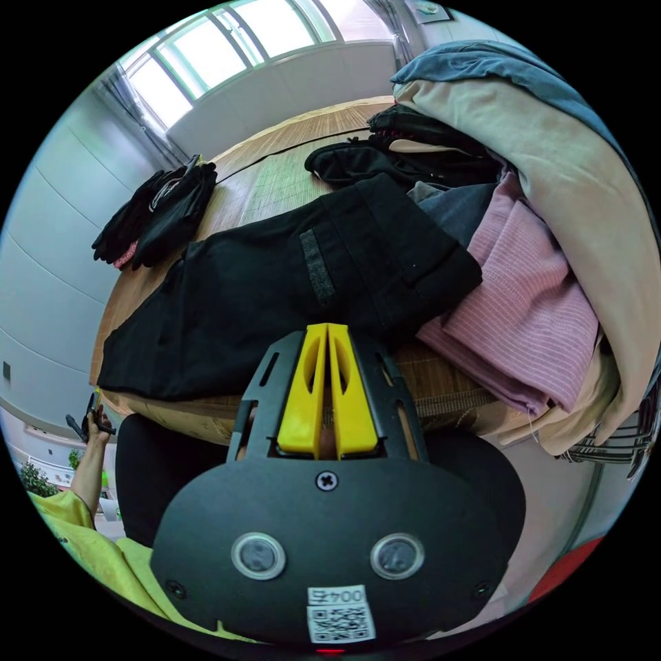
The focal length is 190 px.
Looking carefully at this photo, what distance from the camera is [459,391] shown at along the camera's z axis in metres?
0.148

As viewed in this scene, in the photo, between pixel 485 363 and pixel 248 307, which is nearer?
pixel 485 363

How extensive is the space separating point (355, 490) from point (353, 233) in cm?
22.8

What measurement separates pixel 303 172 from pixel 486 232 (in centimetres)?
42.9

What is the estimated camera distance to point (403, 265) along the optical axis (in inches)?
6.10

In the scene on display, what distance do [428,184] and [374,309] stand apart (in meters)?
0.213

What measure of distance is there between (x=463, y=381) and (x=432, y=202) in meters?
0.200

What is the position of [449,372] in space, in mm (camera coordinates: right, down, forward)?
(108, 32, 156)

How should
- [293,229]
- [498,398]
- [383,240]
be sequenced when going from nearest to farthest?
[498,398] < [383,240] < [293,229]

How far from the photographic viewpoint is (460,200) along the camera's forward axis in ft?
0.520

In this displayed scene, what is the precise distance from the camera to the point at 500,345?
119 millimetres

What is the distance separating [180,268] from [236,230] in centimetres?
15.7

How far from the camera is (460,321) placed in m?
0.138

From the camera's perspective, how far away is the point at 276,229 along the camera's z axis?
0.262m

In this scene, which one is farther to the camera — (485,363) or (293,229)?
(293,229)

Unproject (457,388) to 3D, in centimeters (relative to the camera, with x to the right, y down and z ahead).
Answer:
(11.4, 4.6, 15.0)

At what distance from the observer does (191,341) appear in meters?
0.250

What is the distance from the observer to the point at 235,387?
20.9cm

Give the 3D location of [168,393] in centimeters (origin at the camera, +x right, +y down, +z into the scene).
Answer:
(-26.0, 8.8, 23.2)

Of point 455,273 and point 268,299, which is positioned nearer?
point 455,273

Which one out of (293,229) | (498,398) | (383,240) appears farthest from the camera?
(293,229)

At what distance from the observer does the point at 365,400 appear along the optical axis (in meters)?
0.075

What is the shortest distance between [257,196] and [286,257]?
30.3cm
